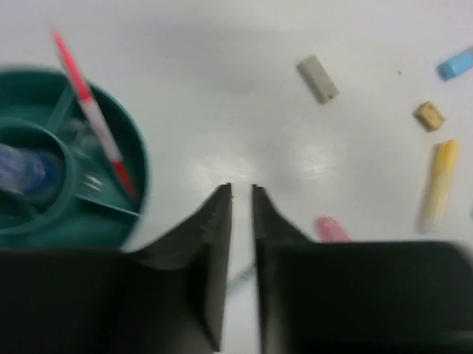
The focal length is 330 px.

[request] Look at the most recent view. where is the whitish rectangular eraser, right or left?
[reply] Right
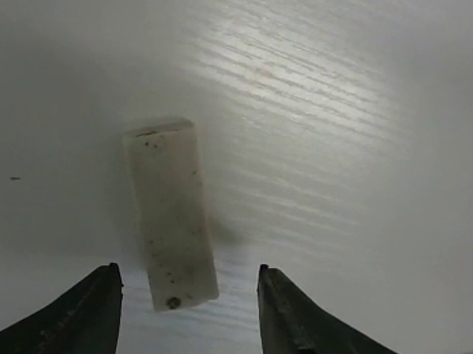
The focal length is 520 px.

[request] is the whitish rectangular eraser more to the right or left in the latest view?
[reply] Left
